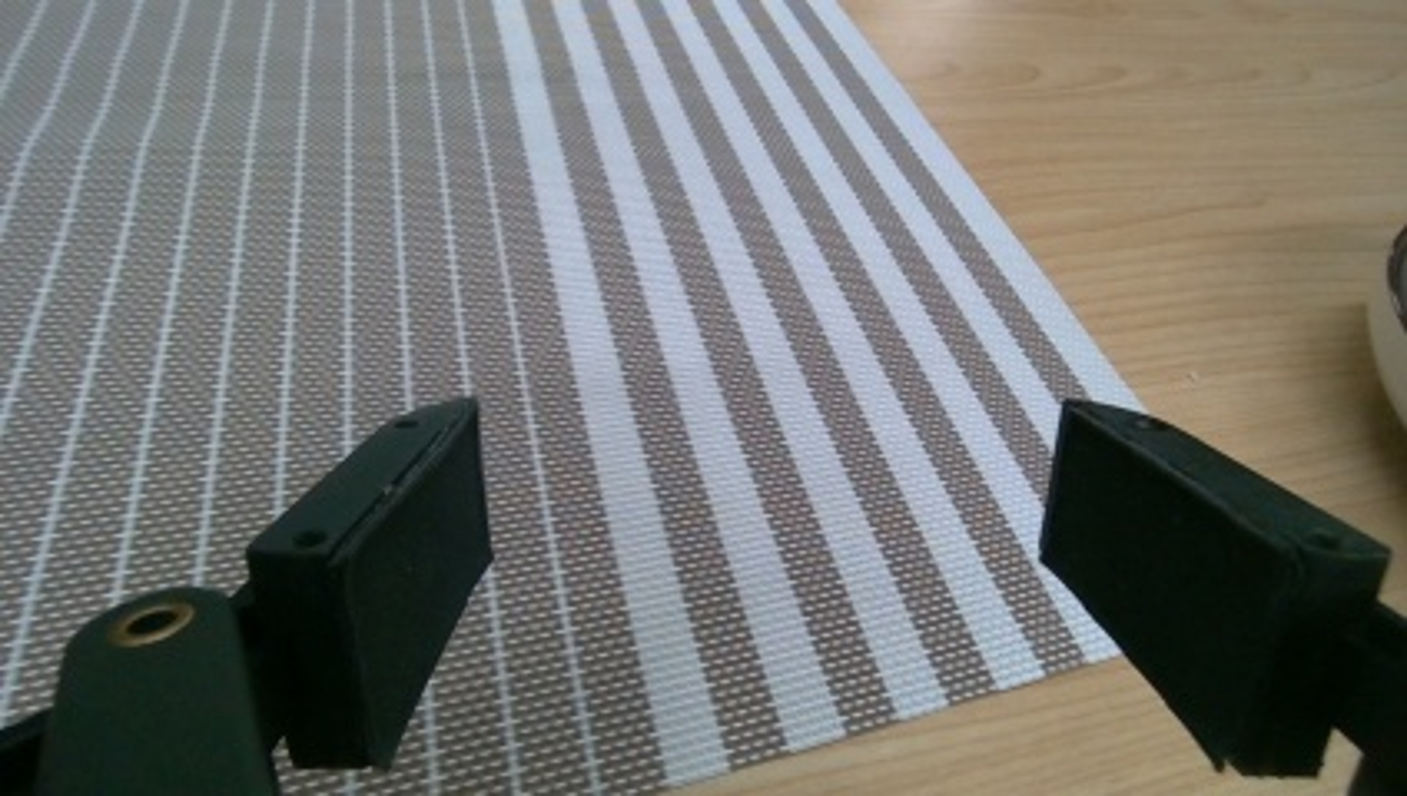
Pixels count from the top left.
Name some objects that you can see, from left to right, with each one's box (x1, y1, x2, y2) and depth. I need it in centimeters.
1. striped woven placemat: [0, 0, 1132, 793], 17.7 cm
2. white bowl: [1367, 229, 1407, 425], 19.8 cm

